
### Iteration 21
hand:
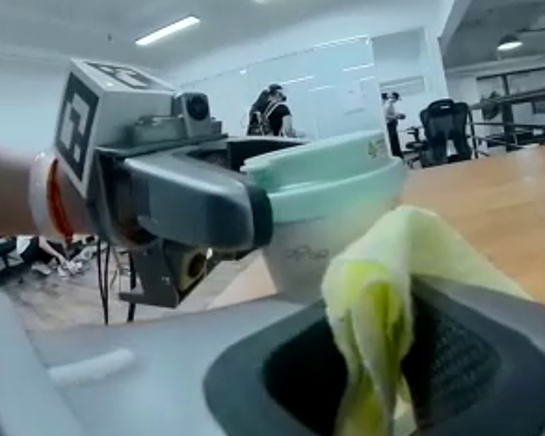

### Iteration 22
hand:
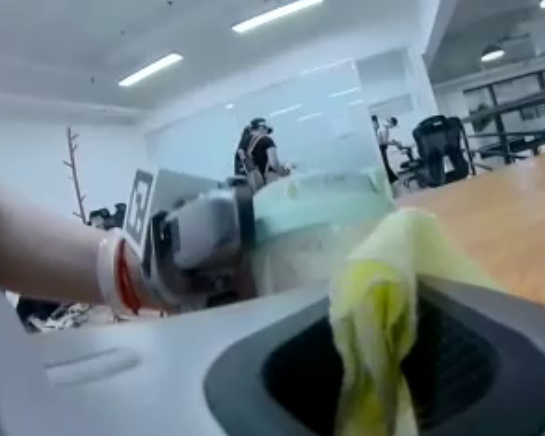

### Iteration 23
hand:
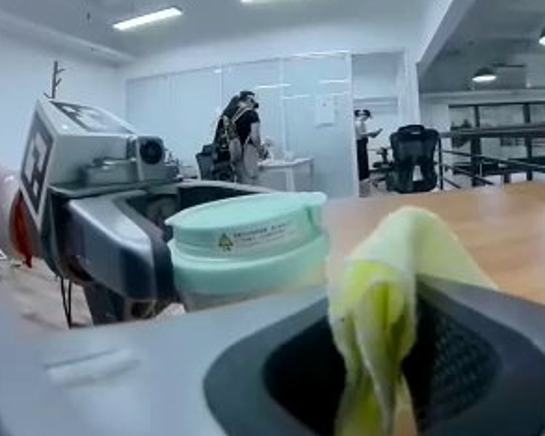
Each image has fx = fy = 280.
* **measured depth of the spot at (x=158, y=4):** 4.40 m.
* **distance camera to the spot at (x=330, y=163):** 4.14 m.
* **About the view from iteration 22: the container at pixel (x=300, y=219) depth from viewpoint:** 0.13 m.
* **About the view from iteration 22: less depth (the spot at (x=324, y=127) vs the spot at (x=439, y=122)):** The spot at (x=439, y=122).
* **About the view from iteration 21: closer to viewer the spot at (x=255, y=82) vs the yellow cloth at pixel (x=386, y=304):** The yellow cloth at pixel (x=386, y=304).
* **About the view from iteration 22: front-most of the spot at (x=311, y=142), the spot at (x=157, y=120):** The spot at (x=311, y=142).
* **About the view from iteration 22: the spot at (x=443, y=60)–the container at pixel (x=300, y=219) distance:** 5.76 m.
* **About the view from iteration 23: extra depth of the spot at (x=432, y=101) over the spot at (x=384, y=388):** 4.32 m.
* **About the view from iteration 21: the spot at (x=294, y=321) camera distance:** 0.08 m.
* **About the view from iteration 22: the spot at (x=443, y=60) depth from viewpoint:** 4.03 m.
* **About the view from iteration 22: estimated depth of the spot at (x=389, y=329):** 0.09 m.
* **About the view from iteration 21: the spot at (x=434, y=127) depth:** 2.28 m.
